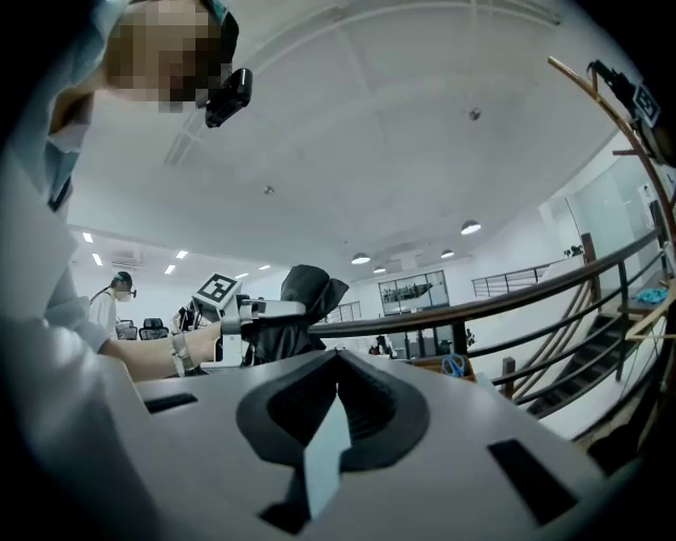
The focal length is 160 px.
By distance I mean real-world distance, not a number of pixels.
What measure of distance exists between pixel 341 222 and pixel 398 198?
5.602 ft

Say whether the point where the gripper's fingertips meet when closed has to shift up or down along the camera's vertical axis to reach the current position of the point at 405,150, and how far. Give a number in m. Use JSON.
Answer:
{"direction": "up", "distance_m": 2.325}

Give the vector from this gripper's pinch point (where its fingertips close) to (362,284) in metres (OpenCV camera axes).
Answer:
(1.104, 0.614, 7.642)

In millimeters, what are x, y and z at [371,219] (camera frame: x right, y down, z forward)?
(921, -1559, 4591)

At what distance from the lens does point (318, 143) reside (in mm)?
2180

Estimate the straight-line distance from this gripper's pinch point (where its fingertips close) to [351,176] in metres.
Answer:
3.541

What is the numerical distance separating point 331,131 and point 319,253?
398.7 centimetres

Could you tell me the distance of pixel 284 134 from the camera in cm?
190.2

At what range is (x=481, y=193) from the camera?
3.467 meters

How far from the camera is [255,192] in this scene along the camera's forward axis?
2831mm

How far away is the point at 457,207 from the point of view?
416.7 cm

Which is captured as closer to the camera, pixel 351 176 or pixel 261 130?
pixel 261 130

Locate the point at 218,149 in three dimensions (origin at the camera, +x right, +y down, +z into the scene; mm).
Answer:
(-1884, -1877, 1728)

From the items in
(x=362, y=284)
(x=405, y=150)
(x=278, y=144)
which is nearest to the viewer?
(x=278, y=144)

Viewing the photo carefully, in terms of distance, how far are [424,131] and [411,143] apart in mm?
314

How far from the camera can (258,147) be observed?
1.972m

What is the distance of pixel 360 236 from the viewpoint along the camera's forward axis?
17.771ft

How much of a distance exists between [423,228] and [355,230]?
256.0 cm

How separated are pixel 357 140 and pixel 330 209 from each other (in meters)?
1.886

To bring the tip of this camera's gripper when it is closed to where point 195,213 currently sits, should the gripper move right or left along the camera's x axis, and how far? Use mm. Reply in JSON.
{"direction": "left", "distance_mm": 3135}

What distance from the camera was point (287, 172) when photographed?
2.609 metres

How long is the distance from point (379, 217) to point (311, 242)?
2.295m

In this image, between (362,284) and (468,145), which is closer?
(468,145)

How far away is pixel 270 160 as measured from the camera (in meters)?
2.264

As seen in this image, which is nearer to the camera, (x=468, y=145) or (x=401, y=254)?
(x=468, y=145)

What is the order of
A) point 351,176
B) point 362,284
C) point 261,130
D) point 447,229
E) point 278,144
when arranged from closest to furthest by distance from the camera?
point 261,130, point 278,144, point 351,176, point 447,229, point 362,284

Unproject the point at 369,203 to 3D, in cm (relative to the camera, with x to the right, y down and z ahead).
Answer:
(74.2, -176.0, 390.6)
